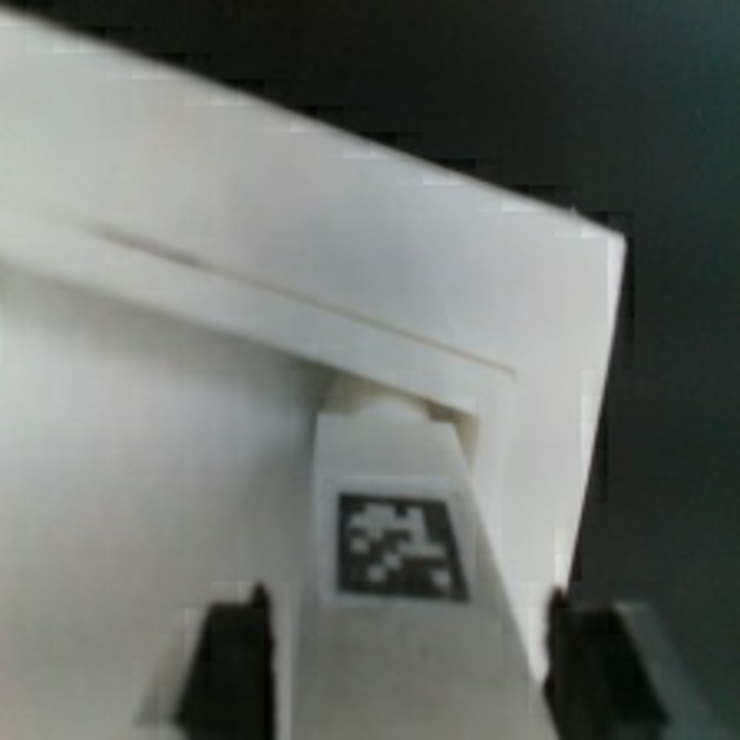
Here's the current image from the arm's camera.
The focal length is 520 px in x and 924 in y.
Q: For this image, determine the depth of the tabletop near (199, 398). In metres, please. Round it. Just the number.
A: 0.14
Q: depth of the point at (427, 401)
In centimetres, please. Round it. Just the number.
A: 12
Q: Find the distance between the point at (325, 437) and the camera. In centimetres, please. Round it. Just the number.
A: 10
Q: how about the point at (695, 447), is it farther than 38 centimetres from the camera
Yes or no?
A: no
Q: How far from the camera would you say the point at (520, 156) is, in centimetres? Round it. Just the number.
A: 14
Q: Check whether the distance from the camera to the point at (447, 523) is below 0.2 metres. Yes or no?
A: yes
